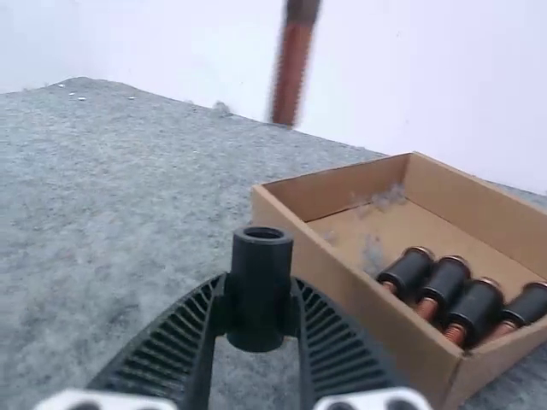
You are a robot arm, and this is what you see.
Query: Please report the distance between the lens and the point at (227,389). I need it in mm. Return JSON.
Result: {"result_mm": 168}
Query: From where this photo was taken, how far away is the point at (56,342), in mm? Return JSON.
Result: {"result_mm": 182}
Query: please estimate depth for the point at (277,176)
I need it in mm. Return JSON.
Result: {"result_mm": 370}
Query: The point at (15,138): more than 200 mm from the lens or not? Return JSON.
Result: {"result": true}
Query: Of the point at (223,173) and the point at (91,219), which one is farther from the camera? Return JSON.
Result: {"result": "point at (223,173)"}
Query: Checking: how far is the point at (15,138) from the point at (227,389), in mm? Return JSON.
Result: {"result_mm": 364}
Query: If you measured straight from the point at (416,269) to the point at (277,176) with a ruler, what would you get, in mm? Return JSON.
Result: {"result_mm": 177}
